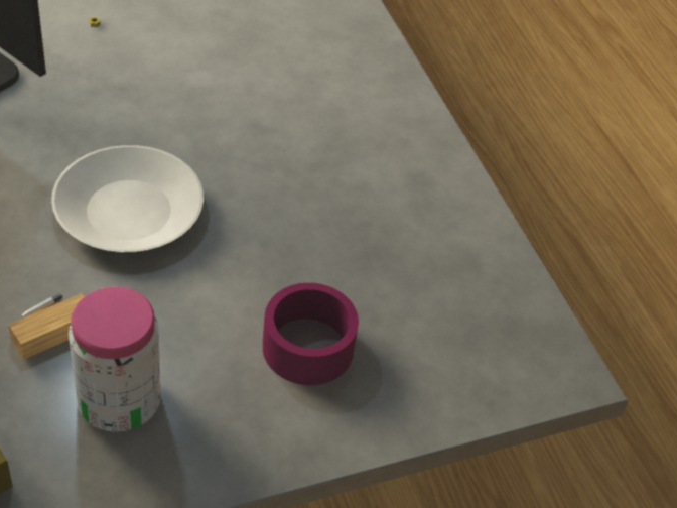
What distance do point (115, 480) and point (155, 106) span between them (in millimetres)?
521

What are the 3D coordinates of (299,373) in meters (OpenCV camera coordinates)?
(-0.038, 0.118, 1.170)

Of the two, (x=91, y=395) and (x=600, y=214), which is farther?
(x=600, y=214)

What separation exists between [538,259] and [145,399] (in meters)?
0.48

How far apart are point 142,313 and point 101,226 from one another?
0.26 metres

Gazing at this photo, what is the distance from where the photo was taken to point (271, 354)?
3.859 ft

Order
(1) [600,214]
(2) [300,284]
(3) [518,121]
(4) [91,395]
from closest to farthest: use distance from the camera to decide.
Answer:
(4) [91,395] → (2) [300,284] → (1) [600,214] → (3) [518,121]

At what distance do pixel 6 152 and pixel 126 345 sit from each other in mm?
429

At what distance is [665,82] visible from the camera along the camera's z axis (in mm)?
2666

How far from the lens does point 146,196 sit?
1.33 meters

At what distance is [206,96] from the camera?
146.0cm

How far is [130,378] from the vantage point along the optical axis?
3.488 feet

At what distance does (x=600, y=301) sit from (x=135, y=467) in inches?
51.10

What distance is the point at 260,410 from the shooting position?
1.16 metres

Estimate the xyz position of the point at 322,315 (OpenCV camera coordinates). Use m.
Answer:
(-0.016, 0.065, 1.232)

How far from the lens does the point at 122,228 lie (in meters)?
1.29

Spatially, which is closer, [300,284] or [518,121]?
[300,284]

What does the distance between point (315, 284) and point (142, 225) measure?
222 mm

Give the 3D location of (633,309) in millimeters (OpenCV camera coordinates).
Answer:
(550, 104, 2197)

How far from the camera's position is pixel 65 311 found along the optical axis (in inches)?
46.65

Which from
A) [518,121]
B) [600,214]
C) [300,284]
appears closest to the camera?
[300,284]

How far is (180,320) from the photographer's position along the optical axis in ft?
4.01
